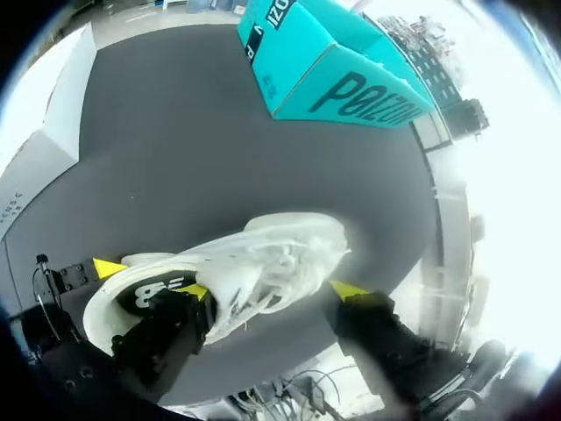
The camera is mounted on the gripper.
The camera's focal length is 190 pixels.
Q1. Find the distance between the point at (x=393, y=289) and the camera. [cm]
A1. Close to 34.0 centimetres.

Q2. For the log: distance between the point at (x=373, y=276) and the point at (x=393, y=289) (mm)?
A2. It's about 102 millimetres.

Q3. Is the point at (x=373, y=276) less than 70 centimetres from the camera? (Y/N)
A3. Y

